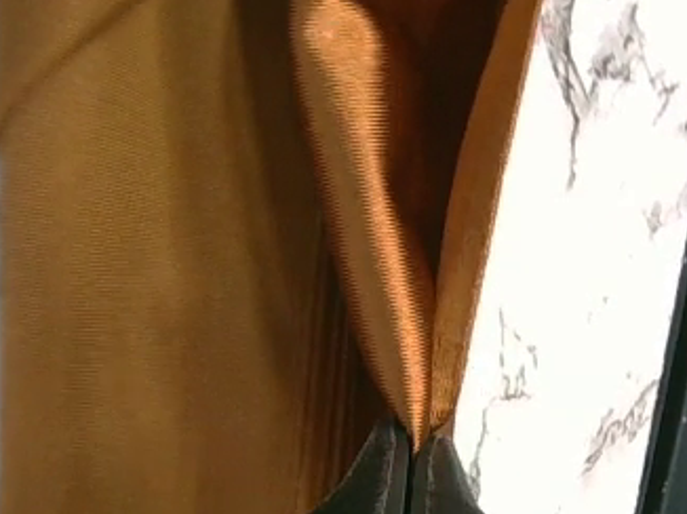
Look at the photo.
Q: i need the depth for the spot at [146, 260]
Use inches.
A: It's 6.5 in away.
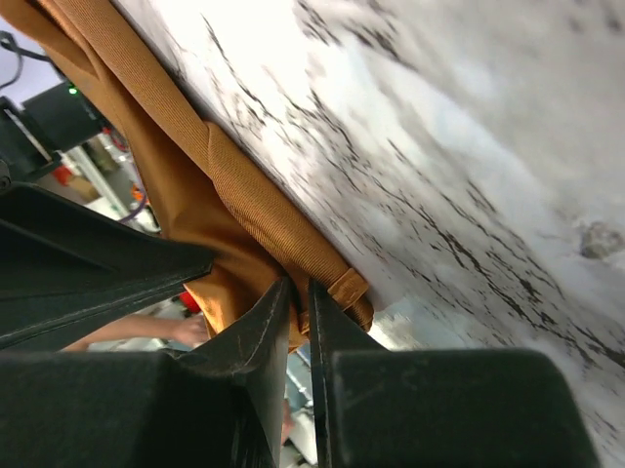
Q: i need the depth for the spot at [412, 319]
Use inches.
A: It's 4.3 in away.
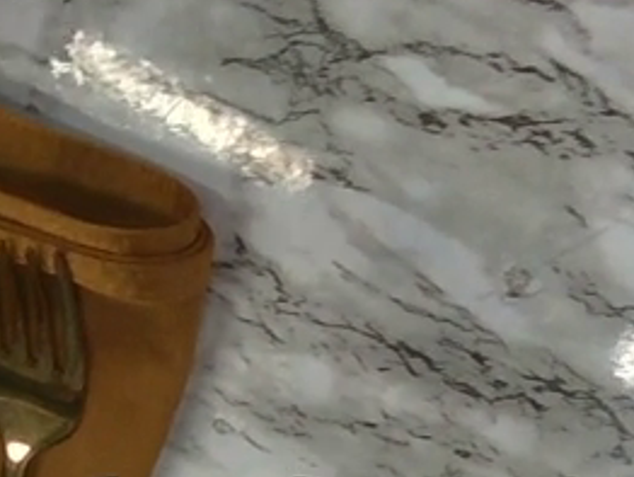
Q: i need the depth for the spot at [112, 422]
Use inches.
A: It's 7.6 in away.
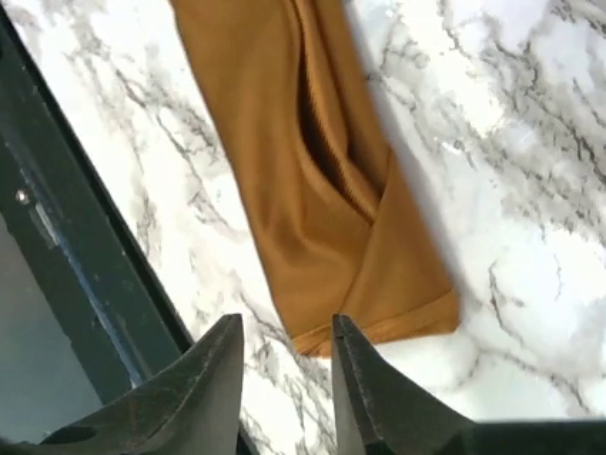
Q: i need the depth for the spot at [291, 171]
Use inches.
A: It's 9.8 in away.
